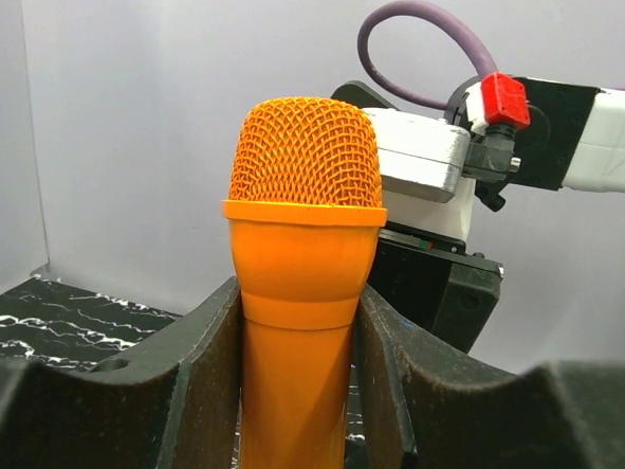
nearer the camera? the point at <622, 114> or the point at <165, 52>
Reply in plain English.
In this photo, of the point at <622, 114> and the point at <165, 52>, the one closer to the camera is the point at <622, 114>.
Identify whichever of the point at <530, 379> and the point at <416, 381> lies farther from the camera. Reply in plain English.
Seen from the camera, of the point at <530, 379> and the point at <416, 381> the further one is the point at <416, 381>.
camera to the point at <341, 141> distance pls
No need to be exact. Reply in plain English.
In camera coordinates, the point at <341, 141> has a depth of 11 centimeters.
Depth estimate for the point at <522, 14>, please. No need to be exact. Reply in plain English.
The point at <522, 14> lies at roughly 46 centimeters from the camera.
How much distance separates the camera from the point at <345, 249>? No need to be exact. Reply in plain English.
The distance between the lens and the point at <345, 249> is 11 centimeters.
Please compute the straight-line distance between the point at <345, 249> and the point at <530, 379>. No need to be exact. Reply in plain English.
Measured point to point, the point at <345, 249> and the point at <530, 379> are 7 centimeters apart.
